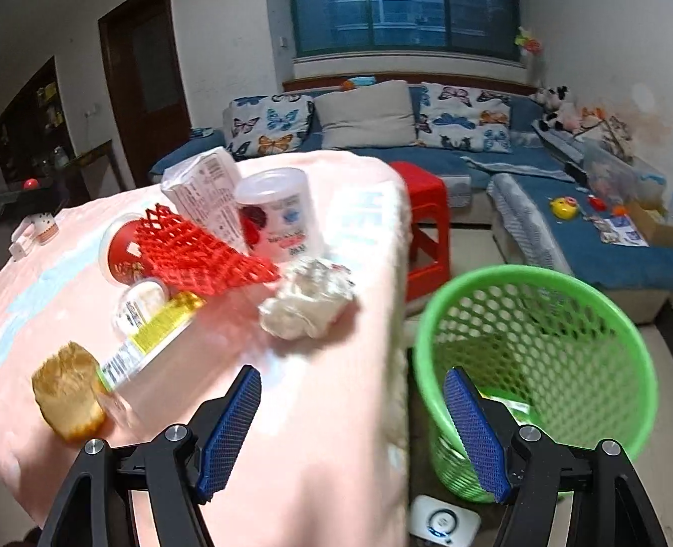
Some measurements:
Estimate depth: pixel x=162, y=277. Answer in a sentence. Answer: That's 20.9 centimetres.
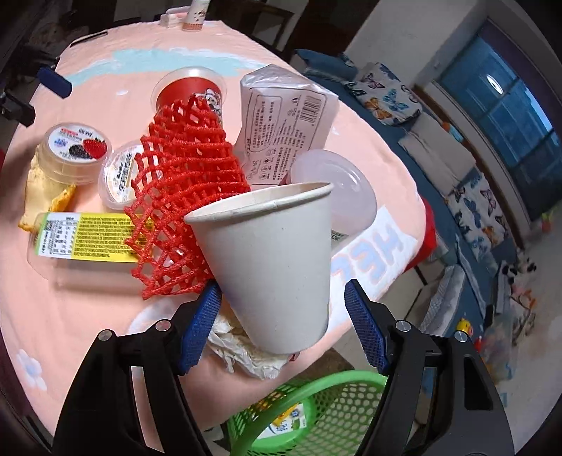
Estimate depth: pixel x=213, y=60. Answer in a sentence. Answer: That's 36.3 centimetres.
